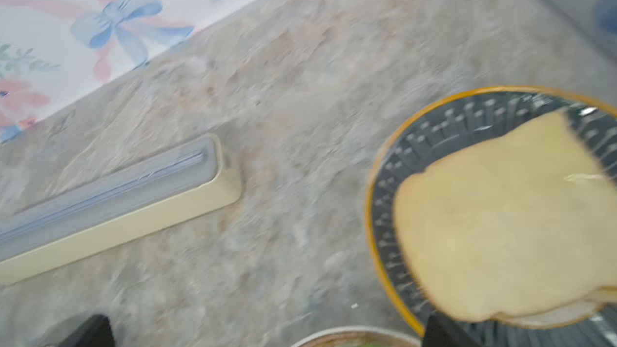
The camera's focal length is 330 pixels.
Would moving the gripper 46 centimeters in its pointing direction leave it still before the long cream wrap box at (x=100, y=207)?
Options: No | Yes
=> No
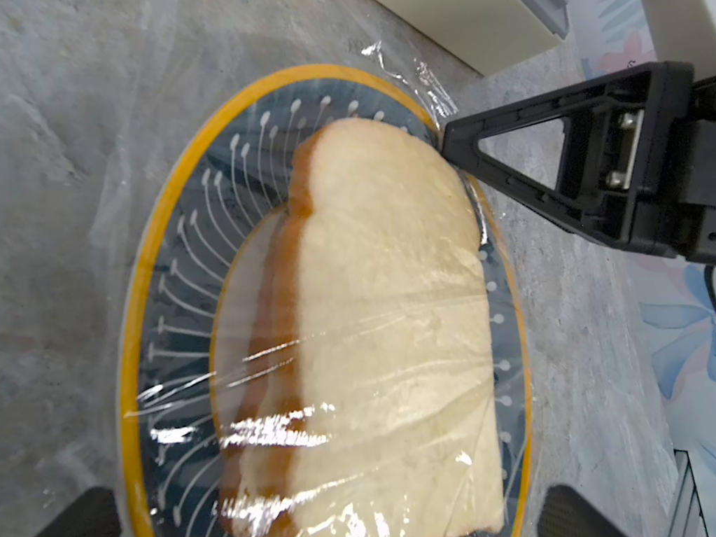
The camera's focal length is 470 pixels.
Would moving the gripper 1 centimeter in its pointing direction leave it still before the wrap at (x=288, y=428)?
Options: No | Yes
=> Yes
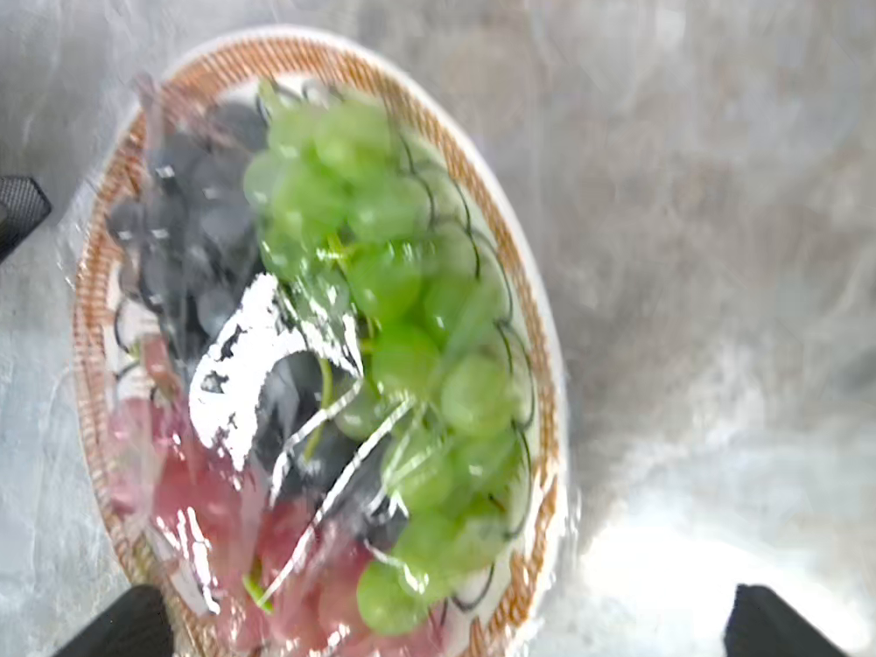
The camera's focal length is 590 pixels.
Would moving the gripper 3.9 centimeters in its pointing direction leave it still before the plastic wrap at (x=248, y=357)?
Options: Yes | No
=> Yes
